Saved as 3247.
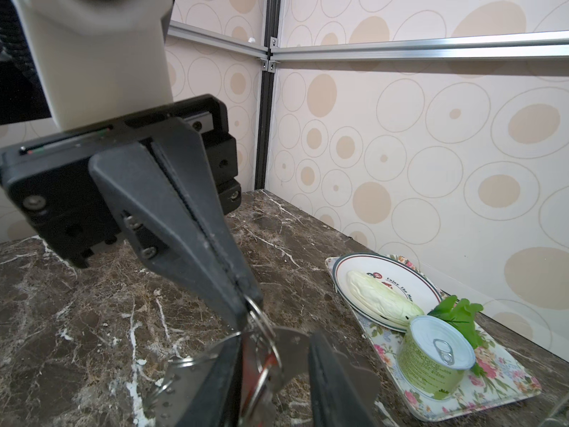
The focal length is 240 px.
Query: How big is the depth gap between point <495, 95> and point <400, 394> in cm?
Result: 12.0
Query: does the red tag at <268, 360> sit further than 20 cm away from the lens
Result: Nope.
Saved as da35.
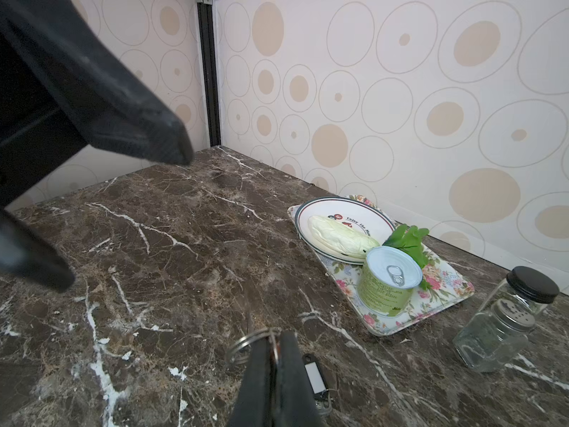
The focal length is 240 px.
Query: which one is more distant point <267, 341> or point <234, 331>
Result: point <234, 331>
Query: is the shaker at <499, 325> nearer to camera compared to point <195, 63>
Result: Yep.
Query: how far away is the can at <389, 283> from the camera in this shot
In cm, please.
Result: 32.3
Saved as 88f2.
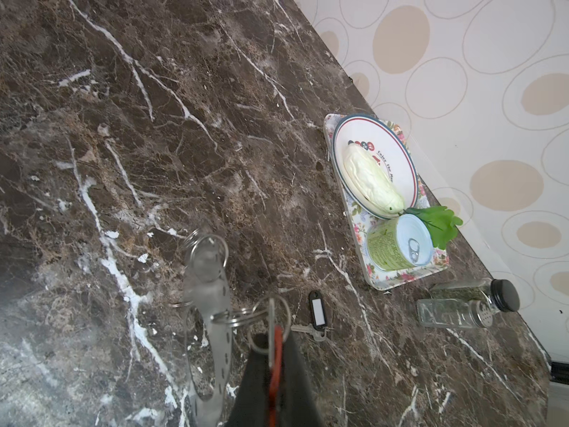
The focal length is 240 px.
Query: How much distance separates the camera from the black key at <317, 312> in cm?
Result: 32.2
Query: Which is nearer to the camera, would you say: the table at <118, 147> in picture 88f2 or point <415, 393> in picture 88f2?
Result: table at <118, 147> in picture 88f2
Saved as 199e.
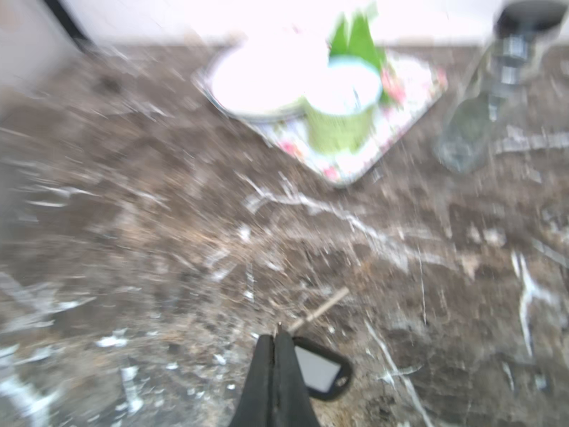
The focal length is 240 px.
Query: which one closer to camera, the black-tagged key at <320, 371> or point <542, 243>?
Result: black-tagged key at <320, 371>
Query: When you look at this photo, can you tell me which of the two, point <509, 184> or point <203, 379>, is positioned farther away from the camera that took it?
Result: point <509, 184>
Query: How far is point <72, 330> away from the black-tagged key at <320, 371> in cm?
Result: 22.7
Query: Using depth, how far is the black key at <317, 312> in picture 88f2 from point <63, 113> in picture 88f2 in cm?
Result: 37.8
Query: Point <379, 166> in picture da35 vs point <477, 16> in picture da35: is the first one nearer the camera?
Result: Nope.
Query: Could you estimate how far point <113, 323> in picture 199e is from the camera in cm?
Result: 21.3
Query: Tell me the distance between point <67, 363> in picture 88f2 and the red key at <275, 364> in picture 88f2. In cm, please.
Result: 23.9
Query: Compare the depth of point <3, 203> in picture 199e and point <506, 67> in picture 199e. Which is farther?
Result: point <3, 203> in picture 199e
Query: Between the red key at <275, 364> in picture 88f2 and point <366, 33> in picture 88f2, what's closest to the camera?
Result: red key at <275, 364> in picture 88f2
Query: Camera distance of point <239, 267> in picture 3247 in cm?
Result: 8.7
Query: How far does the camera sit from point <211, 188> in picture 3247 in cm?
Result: 9.7
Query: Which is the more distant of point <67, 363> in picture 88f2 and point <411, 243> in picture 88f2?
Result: point <411, 243> in picture 88f2
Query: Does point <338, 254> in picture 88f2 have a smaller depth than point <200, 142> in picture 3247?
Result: Nope.
